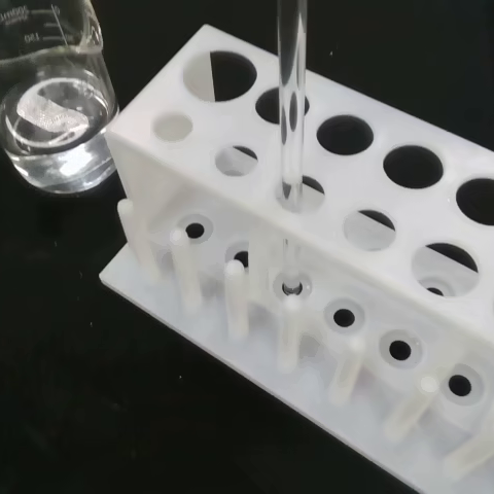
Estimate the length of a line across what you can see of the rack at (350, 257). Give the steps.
Real size ≈ 13.1 cm
Opposite edges: (286, 402), (412, 117)
Apparent size = sqrt((412 - 286)^2 + (402 - 117)^2) = 312 px
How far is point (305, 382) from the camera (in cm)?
27.9
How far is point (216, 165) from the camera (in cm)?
24.6
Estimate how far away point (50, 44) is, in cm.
32.8
